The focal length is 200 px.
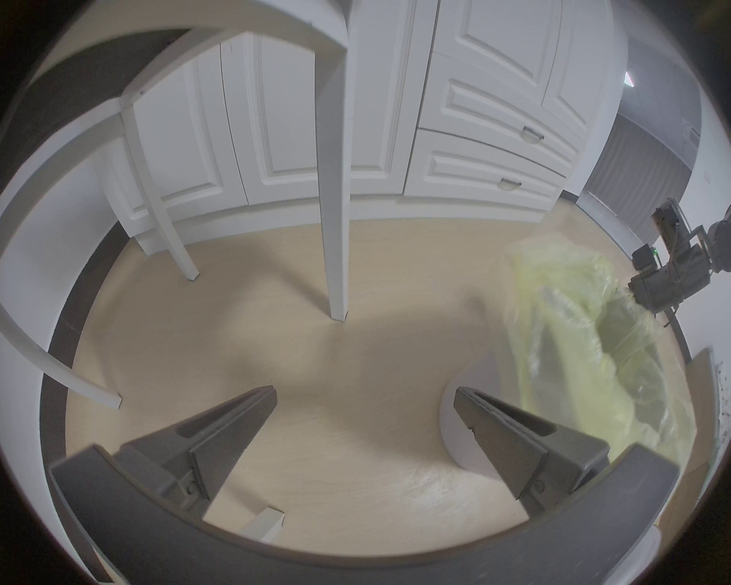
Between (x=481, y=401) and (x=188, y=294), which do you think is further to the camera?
(x=188, y=294)

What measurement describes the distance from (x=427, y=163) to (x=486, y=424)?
1.823ft

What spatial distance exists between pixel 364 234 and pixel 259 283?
0.955 feet

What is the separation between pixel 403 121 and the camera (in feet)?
1.147

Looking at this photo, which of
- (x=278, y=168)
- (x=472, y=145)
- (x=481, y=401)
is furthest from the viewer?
(x=472, y=145)

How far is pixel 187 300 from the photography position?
339mm

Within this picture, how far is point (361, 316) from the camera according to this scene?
1.180 ft

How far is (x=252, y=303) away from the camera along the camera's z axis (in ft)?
1.162

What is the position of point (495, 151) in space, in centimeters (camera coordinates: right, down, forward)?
(37.8, -41.0, 43.2)

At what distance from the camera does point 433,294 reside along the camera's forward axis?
1.333 feet

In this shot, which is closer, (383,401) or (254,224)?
(383,401)

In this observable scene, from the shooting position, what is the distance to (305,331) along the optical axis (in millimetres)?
330

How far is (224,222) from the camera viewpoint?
1.440 ft

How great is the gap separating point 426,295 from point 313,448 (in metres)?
0.338

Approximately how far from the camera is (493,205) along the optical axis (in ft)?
1.990

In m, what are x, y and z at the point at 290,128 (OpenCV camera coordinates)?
(-0.153, -0.336, 0.314)

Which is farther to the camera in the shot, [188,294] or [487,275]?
[487,275]

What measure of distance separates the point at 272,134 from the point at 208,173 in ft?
0.551

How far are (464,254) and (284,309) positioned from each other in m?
0.471

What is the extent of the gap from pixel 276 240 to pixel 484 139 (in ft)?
2.037

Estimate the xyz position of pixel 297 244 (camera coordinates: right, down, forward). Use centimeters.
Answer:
(-16.8, -12.1, 46.9)

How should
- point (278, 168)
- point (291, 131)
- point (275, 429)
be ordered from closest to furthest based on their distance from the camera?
point (275, 429) < point (291, 131) < point (278, 168)

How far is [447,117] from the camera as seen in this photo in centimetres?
34.8
